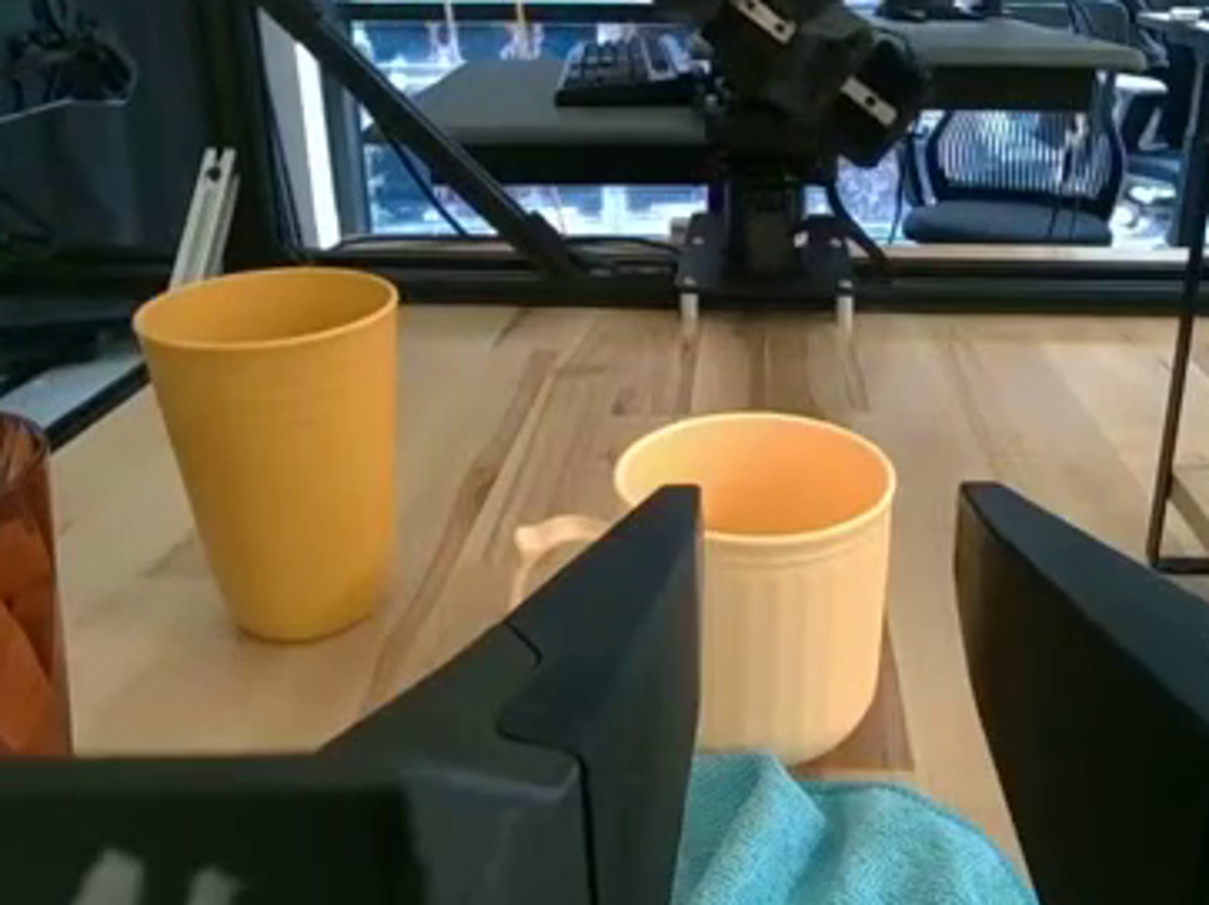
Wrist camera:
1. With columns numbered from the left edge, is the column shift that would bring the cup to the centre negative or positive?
positive
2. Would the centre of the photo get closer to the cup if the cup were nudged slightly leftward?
no
